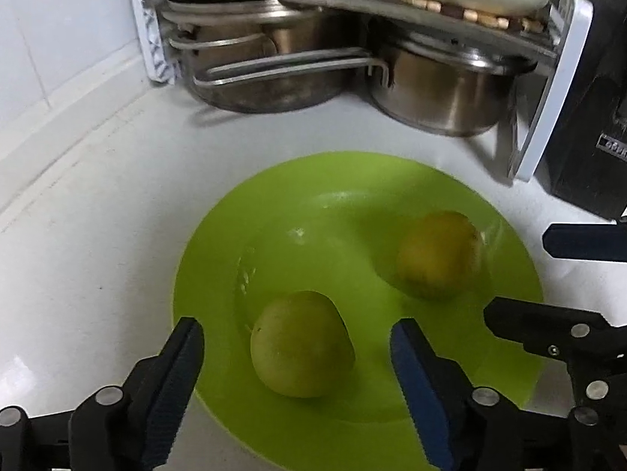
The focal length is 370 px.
<question>Give your best guess for how wide the green apple at x=302, y=352 is.</question>
<answer>4.3 cm</answer>
<question>Distance of the round lime-green plastic plate at x=323, y=221 from the lens?</question>
<answer>24.8 cm</answer>
